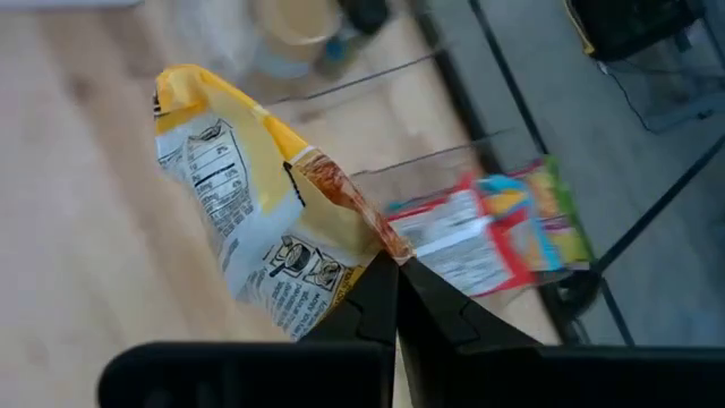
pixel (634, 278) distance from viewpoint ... 85 inches
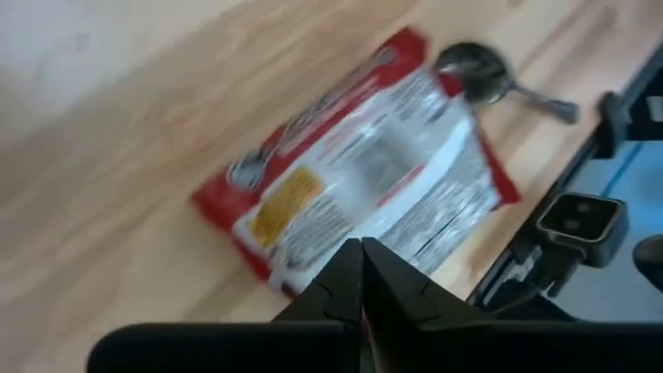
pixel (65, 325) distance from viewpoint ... 5 inches
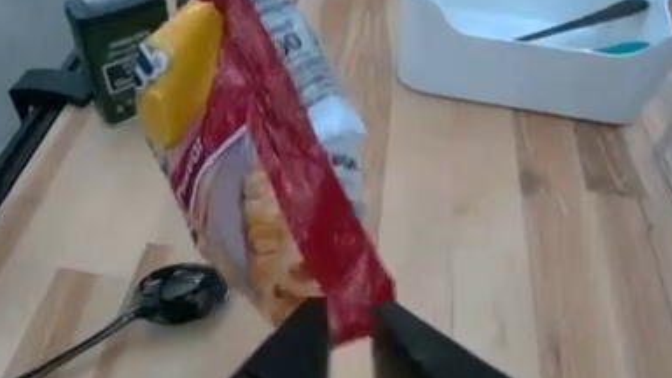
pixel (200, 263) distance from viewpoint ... 12 inches
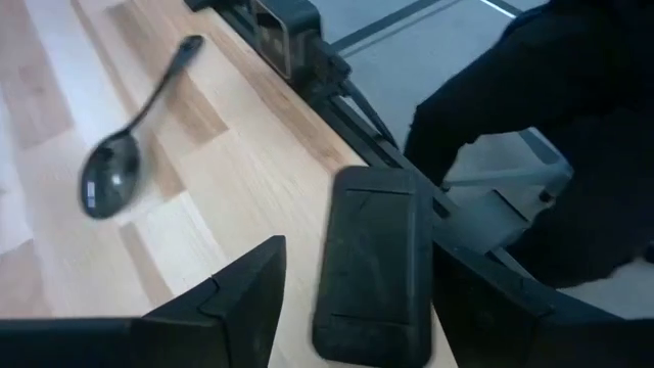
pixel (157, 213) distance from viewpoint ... 8 inches
